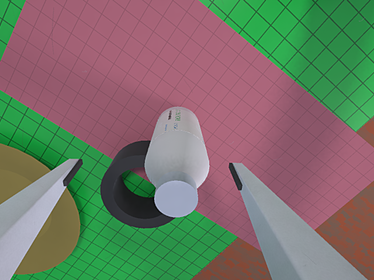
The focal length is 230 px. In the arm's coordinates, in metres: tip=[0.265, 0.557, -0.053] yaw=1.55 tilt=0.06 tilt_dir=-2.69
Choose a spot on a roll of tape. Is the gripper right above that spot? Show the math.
Roll of tape: at (125, 199)
Going straight down, the gripper lands at: (158, 154)
Offset right in the picture ≈ -0.054 m
Offset up in the picture ≈ -0.114 m
Picture right, in the arm's axes = (cos(yaw), sin(yaw)) = (cos(1.55), sin(1.55)) = (0.021, 1.000)
Picture up, in the arm's axes = (-sin(yaw), cos(yaw)) = (-1.000, 0.021)
Move = offset right × picture right + offset up × picture up = -0.054 × (0.021, 1.000) + (-0.114) × (-1.000, 0.021) = (0.113, -0.056) m
Goal = tip + move = (0.265, 0.557) + (0.113, -0.056) = (0.378, 0.501) m
Distance to move = √(0.113² + (-0.056)²) = 0.126 m
Lined up (within 0.02 m)? 0.126 ≥ 0.02, so no
